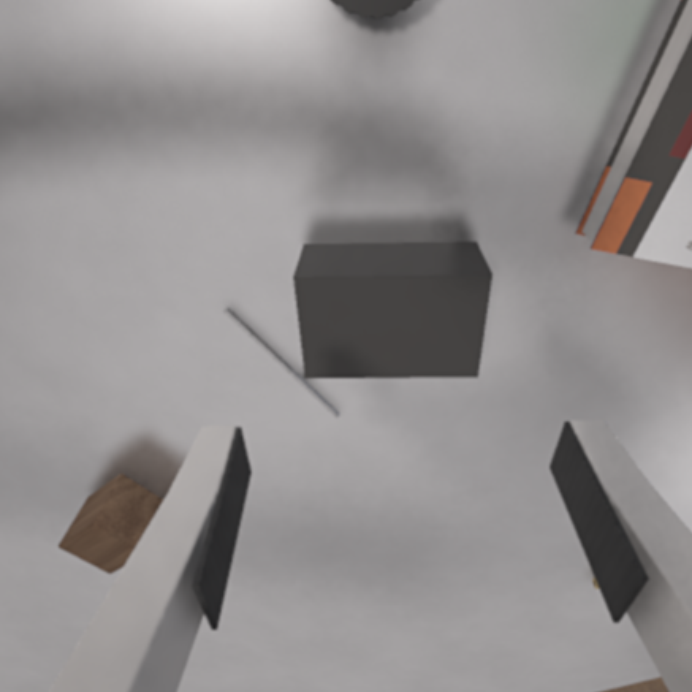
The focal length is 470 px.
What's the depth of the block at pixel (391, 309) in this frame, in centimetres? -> About 18.1 centimetres.
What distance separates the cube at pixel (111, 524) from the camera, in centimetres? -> About 27.3 centimetres.
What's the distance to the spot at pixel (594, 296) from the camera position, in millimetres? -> About 210 millimetres.
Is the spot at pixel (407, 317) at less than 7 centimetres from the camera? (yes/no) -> No.
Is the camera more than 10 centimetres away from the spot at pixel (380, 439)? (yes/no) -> Yes.
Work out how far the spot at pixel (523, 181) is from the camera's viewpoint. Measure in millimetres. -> About 183 millimetres.
